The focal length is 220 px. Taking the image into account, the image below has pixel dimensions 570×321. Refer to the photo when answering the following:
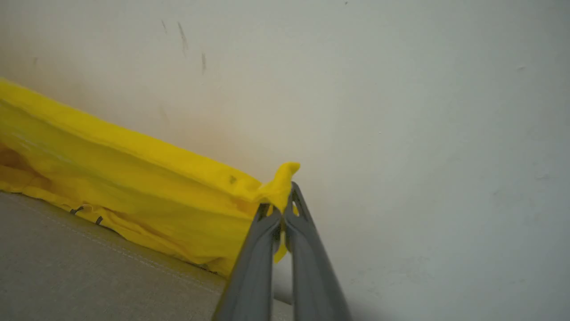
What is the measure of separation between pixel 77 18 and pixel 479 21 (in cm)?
26.6

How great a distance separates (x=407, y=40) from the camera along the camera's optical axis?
122 millimetres

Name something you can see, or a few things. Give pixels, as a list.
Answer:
- garment [111, 164]

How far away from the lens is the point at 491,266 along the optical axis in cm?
21.1

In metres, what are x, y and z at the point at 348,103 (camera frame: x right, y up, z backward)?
(0.044, 0.038, -0.150)

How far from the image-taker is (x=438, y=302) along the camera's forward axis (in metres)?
0.270

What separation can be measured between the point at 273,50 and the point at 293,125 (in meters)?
0.054

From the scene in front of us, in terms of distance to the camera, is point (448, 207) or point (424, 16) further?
point (448, 207)

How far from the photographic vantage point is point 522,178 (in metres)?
0.152

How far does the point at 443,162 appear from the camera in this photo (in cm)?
16.0

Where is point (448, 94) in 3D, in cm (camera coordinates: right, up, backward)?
(10.1, 4.0, -13.3)

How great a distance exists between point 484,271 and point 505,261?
0.078 ft

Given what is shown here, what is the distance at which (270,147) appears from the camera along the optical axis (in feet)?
0.618

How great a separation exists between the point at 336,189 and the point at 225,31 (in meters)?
0.151

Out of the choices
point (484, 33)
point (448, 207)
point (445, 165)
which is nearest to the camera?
point (484, 33)

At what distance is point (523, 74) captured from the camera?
11.7cm

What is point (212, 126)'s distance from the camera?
18.9 centimetres

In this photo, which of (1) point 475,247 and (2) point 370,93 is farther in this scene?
(1) point 475,247
